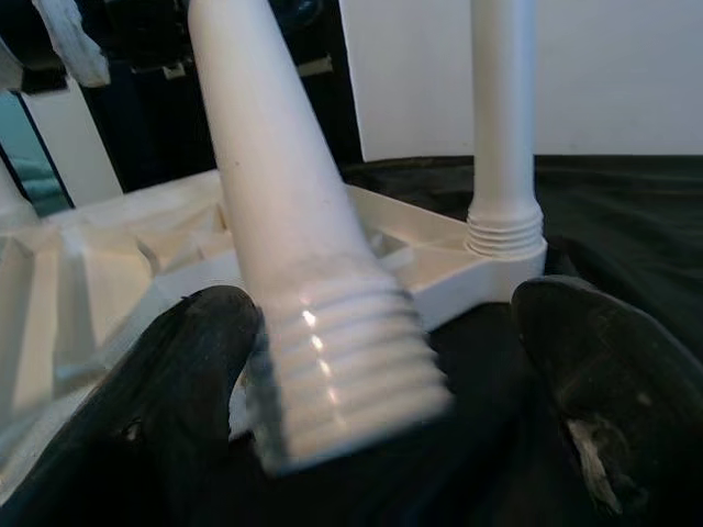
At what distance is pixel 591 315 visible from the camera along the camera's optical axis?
0.073 metres

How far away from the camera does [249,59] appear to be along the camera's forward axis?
125 mm

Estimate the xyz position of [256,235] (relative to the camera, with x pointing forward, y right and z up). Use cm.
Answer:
(10.5, -2.3, 0.5)

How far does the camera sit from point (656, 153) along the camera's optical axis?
0.508 metres

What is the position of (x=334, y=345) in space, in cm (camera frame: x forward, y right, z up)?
(8.7, -0.4, -1.7)

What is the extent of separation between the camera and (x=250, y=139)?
0.114m

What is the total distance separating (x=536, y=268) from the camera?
10.95 inches

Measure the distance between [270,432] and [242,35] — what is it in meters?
0.107

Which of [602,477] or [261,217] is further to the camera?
[261,217]

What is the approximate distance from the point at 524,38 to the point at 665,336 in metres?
0.223

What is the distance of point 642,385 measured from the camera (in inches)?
2.48

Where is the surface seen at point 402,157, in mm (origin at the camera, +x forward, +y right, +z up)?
(795, 89, 179)

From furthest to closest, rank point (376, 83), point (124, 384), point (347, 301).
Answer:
1. point (376, 83)
2. point (347, 301)
3. point (124, 384)

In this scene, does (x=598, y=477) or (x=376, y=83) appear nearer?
(x=598, y=477)

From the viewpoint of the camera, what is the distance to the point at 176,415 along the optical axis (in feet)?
0.209

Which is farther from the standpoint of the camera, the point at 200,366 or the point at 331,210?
the point at 331,210

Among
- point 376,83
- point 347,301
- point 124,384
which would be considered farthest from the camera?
point 376,83

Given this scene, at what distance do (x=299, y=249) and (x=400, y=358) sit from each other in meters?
0.033

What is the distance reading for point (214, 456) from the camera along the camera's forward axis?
73 mm

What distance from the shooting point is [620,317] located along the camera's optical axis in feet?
0.229

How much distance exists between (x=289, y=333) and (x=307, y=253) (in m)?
0.019

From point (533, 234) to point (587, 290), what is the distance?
0.667ft
